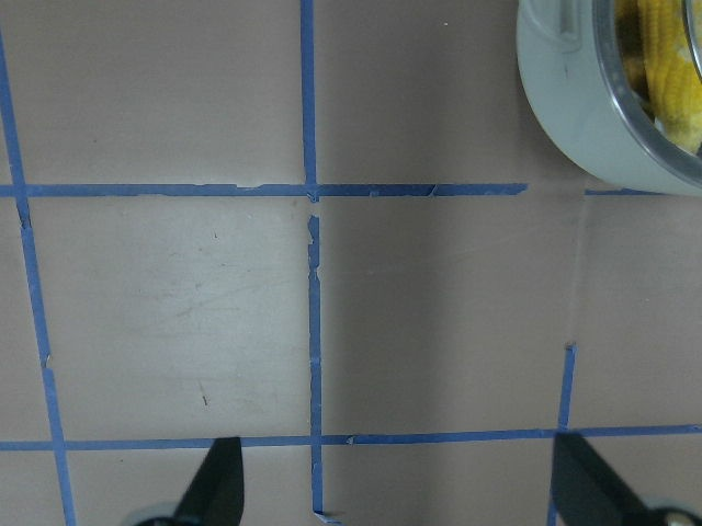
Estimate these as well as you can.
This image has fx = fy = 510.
> Relative to the camera, is the surface at (260, 34) farther off than the surface at (293, 320)?
No.
> The surface at (352, 143) is how far from the surface at (533, 466)? Roughly is fine. Answer in a sentence.
The surface at (352, 143) lies at a distance from the surface at (533, 466) of about 37 cm.
> Find the distance between the surface at (293, 320) and the surface at (392, 436). Roughly is fine. Answer in a sentence.
The surface at (392, 436) lies at a distance from the surface at (293, 320) of about 16 cm.
> Say how far the surface at (260, 34) is from the surface at (4, 420). Roughly is fine. Answer in a sentence.
Between the surface at (260, 34) and the surface at (4, 420), the distance is 42 cm.
> What's the distance to the surface at (352, 143) from the camera position? Roughly is fine. Answer in a sentence.
The estimated depth of the surface at (352, 143) from the camera is 42 cm.
> If you measured from the camera, would the surface at (459, 25) or the surface at (533, 466) be closer? Answer in a sentence.
Weighing the surface at (459, 25) against the surface at (533, 466) for camera distance, the nearer is the surface at (459, 25).
> If I'm looking through this camera, how far away is the surface at (392, 436)? Roughly is fine. Answer in a sentence.
Along the camera's viewing axis, the surface at (392, 436) is 50 cm out.
> what depth is the surface at (4, 420) at
Roughly is fine. Answer in a sentence.
From the viewpoint of this photo, the surface at (4, 420) is 48 cm away.
